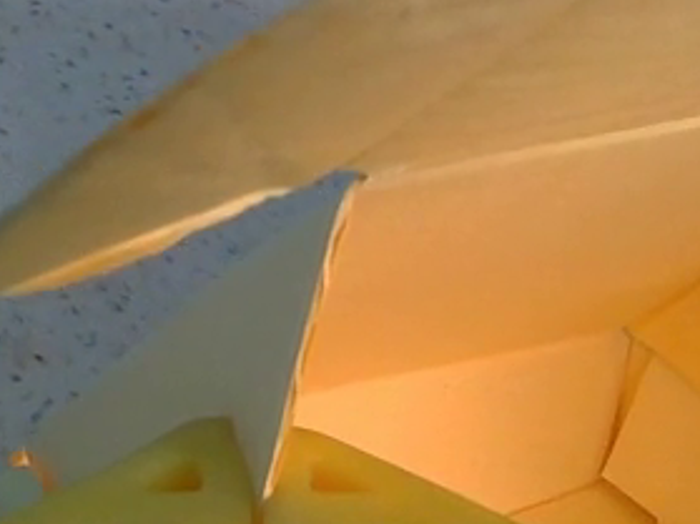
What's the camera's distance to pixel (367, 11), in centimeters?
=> 6.0 centimeters
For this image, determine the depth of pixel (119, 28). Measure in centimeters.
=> 24.1 centimeters
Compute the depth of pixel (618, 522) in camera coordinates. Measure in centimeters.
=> 22.3 centimeters
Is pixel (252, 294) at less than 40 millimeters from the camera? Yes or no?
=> no
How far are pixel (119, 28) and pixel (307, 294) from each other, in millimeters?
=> 177 millimeters
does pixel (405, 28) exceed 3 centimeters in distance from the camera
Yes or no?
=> yes
